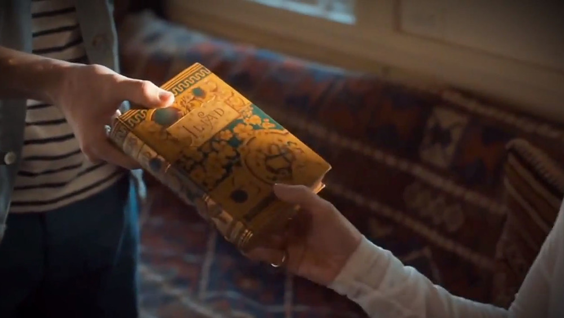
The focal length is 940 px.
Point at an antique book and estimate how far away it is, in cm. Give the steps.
Pixel: (219, 155)
Opposite edges: (131, 109), (295, 208)
Apparent size = sqrt((295 - 131)**2 + (208 - 109)**2) = 192 px
Actual size ~ 19.4 cm
Depth = focal length * actual size / apparent size = 940 * 19.4 / 192 = 95.0 cm
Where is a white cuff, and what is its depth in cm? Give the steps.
Pixel: (358, 270)
Opposite edges: (343, 294), (375, 245)
Apparent size = sqrt((375 - 343)**2 + (294 - 245)**2) = 59 px
Actual size ~ 6.4 cm
Depth = focal length * actual size / apparent size = 940 * 6.4 / 59 = 102.0 cm
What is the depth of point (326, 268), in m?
1.03
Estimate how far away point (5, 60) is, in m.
1.00
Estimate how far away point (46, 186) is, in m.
1.10
